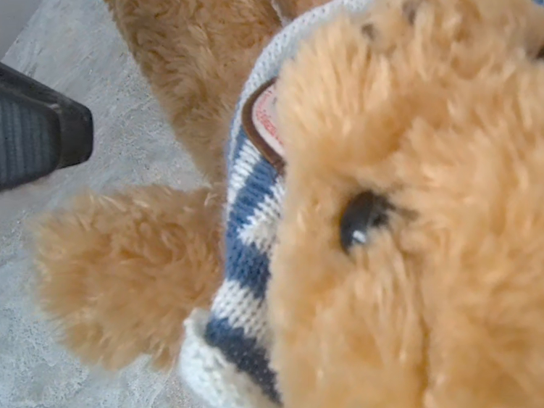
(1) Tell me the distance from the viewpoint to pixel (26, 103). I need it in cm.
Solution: 14.0
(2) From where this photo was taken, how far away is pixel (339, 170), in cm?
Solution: 7.6
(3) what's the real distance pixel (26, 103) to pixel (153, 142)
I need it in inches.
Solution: 9.9
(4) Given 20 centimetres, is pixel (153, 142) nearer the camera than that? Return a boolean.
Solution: false
